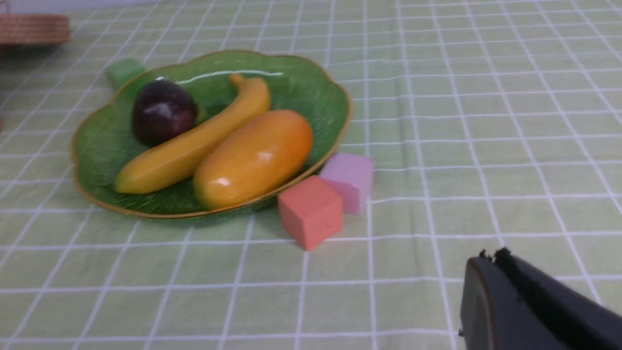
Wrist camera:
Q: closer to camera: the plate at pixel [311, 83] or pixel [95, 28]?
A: The plate at pixel [311, 83].
